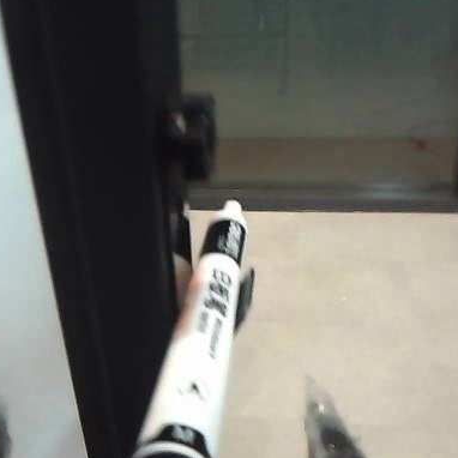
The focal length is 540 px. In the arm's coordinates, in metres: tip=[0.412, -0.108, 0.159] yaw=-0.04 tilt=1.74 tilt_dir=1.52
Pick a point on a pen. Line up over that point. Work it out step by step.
Pen: at (198, 354)
Going straight down, the gripper lands at: (158, 456)
Offset right in the picture ≈ 0.006 m
Offset up in the picture ≈ 0.027 m
Picture right, in the arm's axes = (cos(yaw), sin(yaw)) = (cos(-0.04), sin(-0.04)) = (0.999, -0.040)
Picture up, in the arm's axes = (-sin(yaw), cos(yaw)) = (0.040, 0.999)
Move = offset right × picture right + offset up × picture up = 0.006 × (0.999, -0.040) + 0.027 × (0.040, 0.999) = (0.007, 0.027) m
Goal = tip + move = (0.412, -0.108) + (0.007, 0.027) = (0.419, -0.081) m
Length of the move = √(0.007² + 0.027²) = 0.028 m
Lined up already (within 0.02 m)? 0.028 ≥ 0.02, so no
